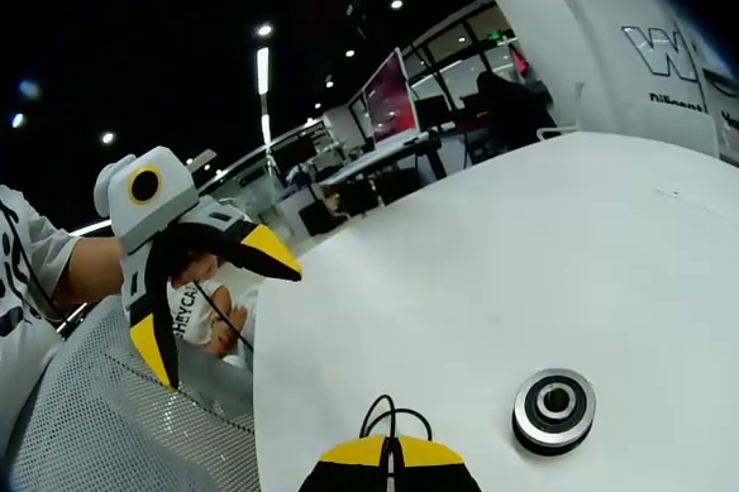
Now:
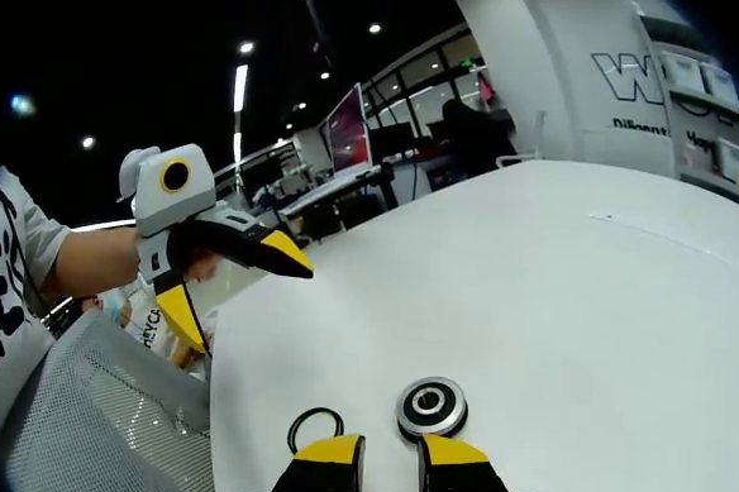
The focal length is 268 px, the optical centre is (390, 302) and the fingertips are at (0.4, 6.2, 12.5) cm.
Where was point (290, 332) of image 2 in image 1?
[337, 315]
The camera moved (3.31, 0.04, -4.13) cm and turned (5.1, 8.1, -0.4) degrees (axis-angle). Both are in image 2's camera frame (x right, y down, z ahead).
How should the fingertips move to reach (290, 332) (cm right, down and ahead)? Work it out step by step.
In image 1: (337, 315)
Lens distortion: too large to triangulate
Estimated depth ≈ 29.6 cm
Right of the camera ≈ -11.6 cm
Down from the camera ≈ 3.4 cm
From the fingertips = (right, down, depth) − fingertips = (-11.6, 3.4, 29.6) − (0.4, 6.2, 12.5) = (-12.0, -2.8, 17.1) cm
Would closing now pinch that exact spot? no
